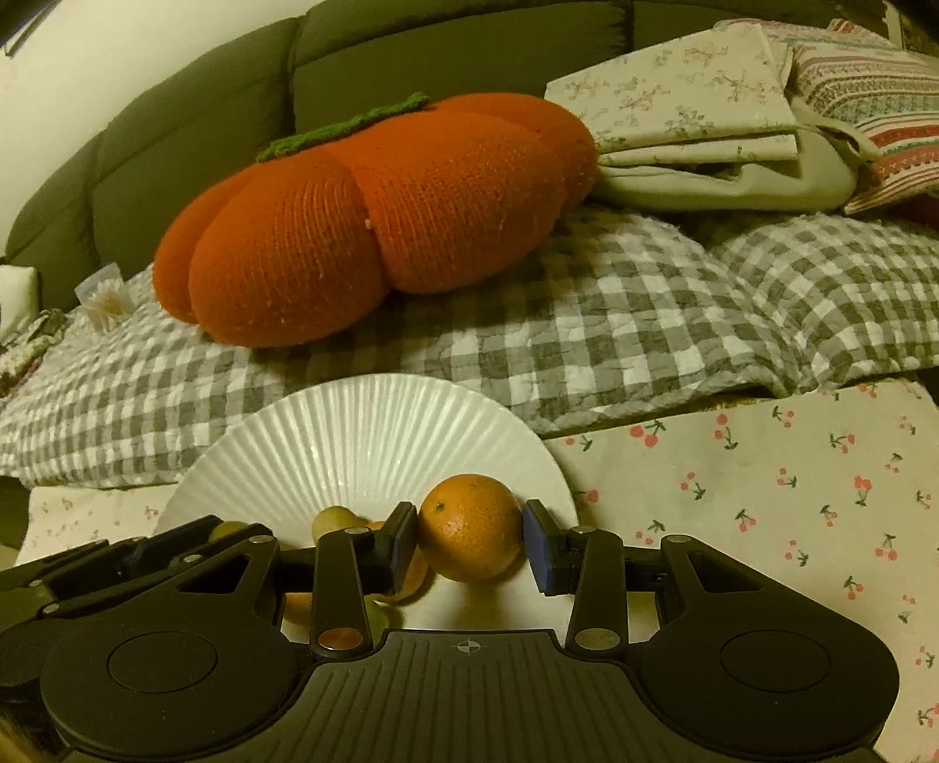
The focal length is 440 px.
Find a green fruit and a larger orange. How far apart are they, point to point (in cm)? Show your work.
Green fruit: at (330, 517), depth ~ 19.0 cm
Larger orange: at (470, 517), depth ~ 12.9 cm
Offset across the image ~ 6.7 cm
Depth offset = 19.0 - 12.9 = 6.1 cm
Total distance = sqrt(offset across the image**2 + depth offset**2) = sqrt(6.7**2 + 6.1**2) = 9.1 cm
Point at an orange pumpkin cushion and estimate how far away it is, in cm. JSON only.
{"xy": [425, 202], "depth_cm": 19.9}
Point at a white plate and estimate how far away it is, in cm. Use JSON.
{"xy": [363, 444], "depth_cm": 22.4}
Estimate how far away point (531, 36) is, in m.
0.475
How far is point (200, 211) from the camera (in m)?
0.240
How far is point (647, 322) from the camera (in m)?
0.230
